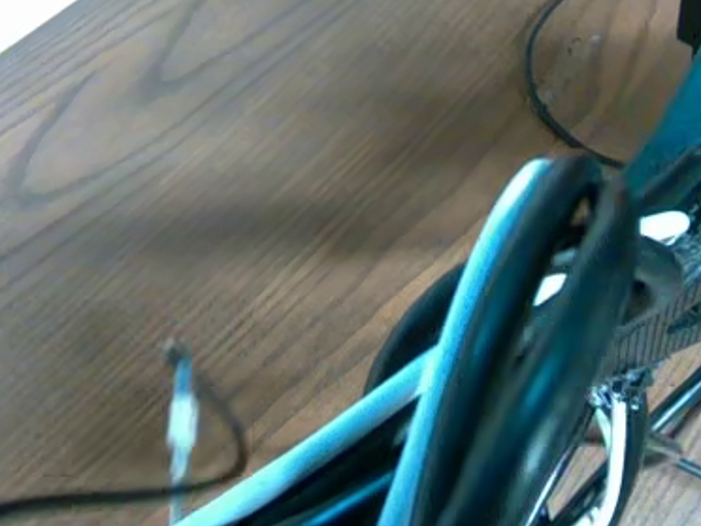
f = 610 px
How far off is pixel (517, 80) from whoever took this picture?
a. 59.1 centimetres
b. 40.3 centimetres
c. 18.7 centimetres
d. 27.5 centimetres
b.
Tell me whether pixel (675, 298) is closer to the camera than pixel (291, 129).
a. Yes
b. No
a.
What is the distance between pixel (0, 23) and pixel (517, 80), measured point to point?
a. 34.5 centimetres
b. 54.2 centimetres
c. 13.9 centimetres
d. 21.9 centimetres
a.
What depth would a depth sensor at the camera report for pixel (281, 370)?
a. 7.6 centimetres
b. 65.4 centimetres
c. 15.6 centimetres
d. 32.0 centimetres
d.
